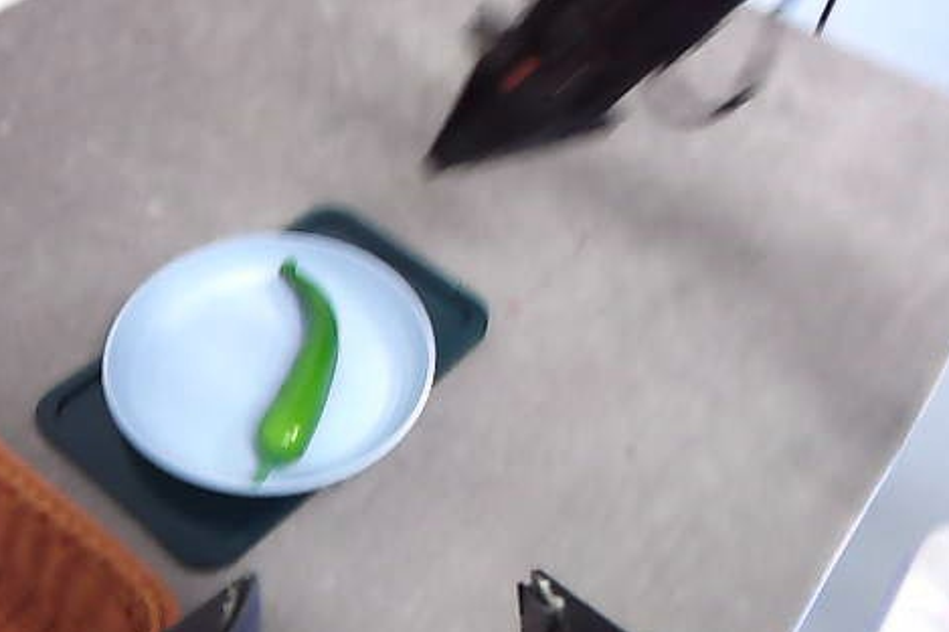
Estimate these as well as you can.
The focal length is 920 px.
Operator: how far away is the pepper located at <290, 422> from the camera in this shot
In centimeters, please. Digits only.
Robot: 54.7
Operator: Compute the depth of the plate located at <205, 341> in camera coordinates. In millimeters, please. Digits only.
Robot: 600
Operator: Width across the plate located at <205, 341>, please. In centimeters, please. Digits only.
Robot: 20.5
